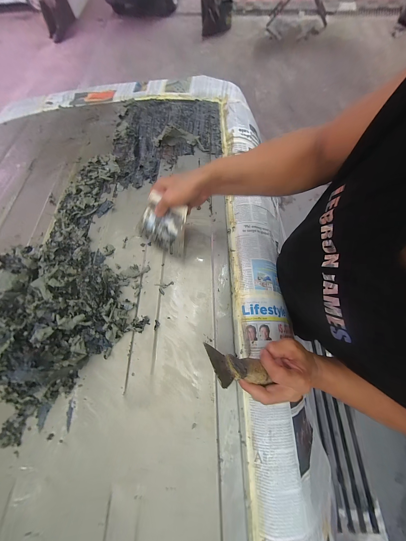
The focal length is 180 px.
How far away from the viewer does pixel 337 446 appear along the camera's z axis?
1.015 meters

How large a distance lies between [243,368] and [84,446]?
299mm

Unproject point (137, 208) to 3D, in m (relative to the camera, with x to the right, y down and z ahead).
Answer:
(-0.174, -0.164, 0.475)

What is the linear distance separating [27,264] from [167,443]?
40.6 cm

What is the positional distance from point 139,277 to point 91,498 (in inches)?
13.83

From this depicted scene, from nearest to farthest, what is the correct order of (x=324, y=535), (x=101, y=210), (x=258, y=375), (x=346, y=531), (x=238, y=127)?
(x=258, y=375) < (x=324, y=535) < (x=101, y=210) < (x=238, y=127) < (x=346, y=531)

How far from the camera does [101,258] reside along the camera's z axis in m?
0.419

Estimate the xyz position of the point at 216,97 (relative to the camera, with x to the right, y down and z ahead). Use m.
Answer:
(0.052, -0.659, 0.684)

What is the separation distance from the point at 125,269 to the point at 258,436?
39.6 cm

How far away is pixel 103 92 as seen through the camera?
0.748 meters

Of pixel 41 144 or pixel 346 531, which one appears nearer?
pixel 41 144

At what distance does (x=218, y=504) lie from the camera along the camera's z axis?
10.12 inches

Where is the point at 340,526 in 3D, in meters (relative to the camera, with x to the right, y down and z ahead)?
(0.623, 1.168, 0.820)

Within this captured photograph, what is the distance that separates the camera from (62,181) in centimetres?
53.9

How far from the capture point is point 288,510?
0.260m

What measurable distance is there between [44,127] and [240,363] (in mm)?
1017

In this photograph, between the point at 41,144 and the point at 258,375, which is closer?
the point at 258,375

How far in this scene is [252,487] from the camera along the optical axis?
0.275 meters

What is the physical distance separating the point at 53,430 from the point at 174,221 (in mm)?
425

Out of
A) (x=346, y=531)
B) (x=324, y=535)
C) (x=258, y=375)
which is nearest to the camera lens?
(x=258, y=375)

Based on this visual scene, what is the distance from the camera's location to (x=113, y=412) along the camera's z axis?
306 mm

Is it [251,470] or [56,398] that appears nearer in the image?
[251,470]

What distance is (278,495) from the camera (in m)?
0.265
